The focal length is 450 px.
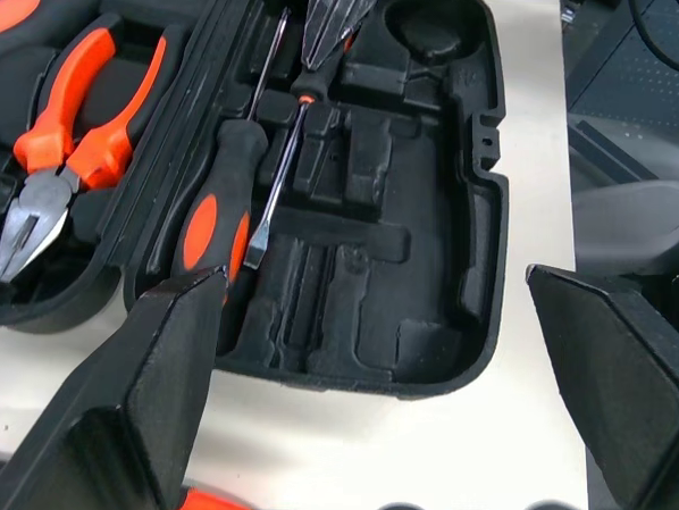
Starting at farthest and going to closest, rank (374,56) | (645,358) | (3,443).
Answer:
(374,56)
(3,443)
(645,358)

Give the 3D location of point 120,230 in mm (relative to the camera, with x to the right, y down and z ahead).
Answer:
(-81, -9, 167)

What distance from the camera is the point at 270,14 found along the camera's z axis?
247mm

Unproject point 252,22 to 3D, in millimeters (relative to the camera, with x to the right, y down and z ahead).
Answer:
(-46, -123, 236)

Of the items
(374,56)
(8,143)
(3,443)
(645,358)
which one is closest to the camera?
(645,358)

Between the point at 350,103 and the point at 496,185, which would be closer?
the point at 496,185

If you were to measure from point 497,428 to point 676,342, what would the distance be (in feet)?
0.41

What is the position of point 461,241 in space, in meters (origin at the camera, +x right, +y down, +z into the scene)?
(0.053, -0.006, 0.197)

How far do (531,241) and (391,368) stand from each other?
0.10m

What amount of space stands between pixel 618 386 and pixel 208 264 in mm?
134

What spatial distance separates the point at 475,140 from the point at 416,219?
45mm

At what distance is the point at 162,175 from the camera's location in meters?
0.18

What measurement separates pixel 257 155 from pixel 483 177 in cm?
10.0

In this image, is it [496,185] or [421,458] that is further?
[496,185]

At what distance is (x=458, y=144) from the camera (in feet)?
0.71

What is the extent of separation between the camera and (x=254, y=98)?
0.704ft

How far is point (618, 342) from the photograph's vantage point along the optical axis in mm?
70

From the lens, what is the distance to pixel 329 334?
6.39 inches

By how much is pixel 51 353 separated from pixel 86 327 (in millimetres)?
14

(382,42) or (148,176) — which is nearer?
(148,176)

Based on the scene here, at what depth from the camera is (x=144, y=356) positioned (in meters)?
0.06

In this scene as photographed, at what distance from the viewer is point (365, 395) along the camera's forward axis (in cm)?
17.3

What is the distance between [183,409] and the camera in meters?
0.07
